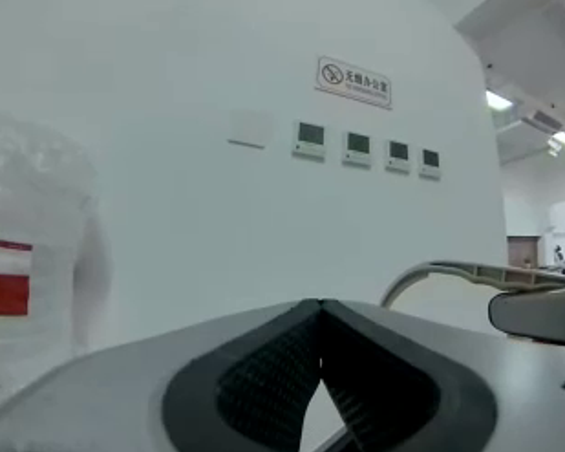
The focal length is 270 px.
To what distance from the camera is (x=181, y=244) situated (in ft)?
1.877

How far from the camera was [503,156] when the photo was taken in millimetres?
3926

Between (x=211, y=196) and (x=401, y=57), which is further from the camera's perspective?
(x=401, y=57)

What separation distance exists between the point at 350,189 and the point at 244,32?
511 millimetres

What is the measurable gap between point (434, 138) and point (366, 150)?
0.280m

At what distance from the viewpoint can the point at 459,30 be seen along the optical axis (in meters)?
0.875

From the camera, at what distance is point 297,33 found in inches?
25.93

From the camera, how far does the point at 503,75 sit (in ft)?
8.646

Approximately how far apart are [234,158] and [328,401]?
0.614 m

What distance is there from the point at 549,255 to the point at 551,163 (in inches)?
77.81

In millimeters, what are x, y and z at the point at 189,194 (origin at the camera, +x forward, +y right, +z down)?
(579, -200, -62)

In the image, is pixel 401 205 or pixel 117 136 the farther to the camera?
pixel 401 205

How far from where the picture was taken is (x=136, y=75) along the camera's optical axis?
1.796 feet

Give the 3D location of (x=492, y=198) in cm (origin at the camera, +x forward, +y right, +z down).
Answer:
(83.2, 75.8, -7.0)

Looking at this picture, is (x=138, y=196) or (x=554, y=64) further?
(x=554, y=64)

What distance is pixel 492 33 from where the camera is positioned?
84.9 cm

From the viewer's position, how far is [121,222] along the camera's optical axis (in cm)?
54.1

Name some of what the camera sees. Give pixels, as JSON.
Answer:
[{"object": "handle", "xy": [447, 275]}]
